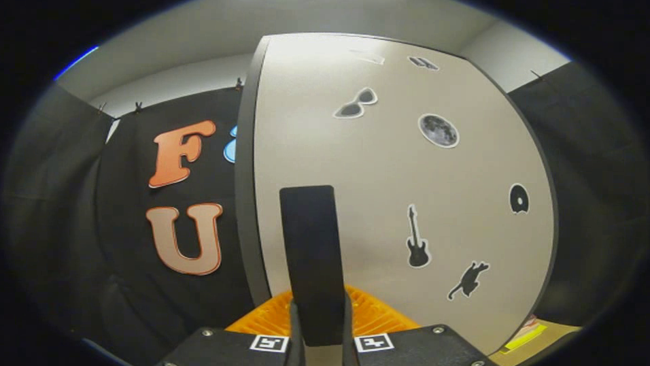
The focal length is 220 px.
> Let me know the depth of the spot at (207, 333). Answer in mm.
58 mm.
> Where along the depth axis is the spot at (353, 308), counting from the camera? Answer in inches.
4.0 in.
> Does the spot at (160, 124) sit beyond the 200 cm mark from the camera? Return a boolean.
False
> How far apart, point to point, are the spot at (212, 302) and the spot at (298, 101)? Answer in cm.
73.9 cm.
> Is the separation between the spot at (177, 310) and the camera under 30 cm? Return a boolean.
False
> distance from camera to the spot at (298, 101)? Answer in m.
0.196 m.
